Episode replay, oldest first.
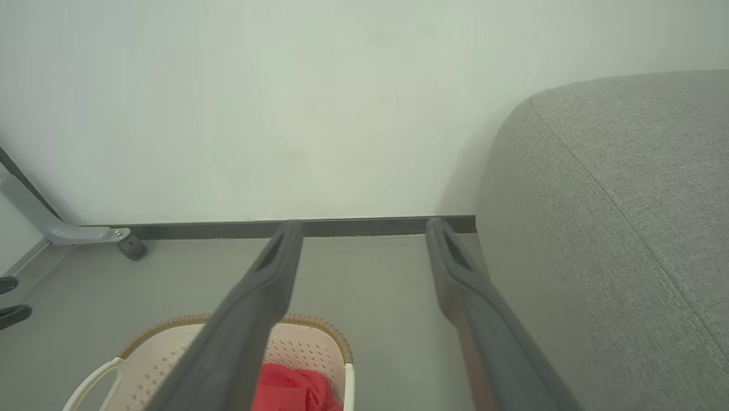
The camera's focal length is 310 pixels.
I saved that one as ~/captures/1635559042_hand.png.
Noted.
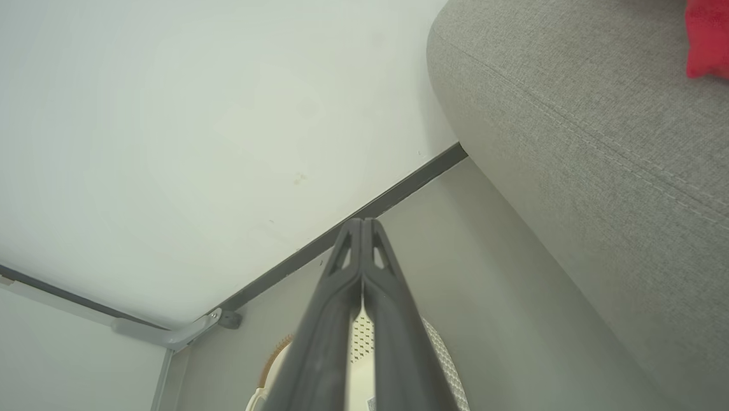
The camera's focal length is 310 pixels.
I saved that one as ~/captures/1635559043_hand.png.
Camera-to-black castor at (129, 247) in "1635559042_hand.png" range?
about 72.2 cm

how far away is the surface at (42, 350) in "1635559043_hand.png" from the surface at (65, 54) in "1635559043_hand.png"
about 64.3 cm

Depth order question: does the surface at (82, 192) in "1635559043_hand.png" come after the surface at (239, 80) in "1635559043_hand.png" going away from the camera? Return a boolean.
true

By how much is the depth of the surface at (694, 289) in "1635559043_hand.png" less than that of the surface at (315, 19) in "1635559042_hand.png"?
30.5 cm

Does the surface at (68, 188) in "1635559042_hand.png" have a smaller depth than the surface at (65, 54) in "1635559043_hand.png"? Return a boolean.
false

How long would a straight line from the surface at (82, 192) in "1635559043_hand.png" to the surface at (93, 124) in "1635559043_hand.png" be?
about 16.3 cm

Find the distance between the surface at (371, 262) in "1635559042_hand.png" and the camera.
about 63.2 cm

